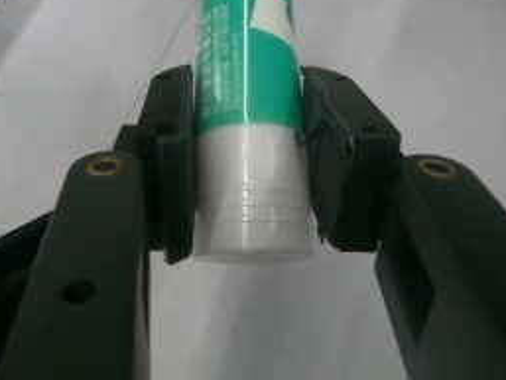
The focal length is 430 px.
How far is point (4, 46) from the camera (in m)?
0.203
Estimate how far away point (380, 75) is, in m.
0.186
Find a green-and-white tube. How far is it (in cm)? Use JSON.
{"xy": [254, 207], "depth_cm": 7.8}
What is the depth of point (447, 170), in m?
0.076
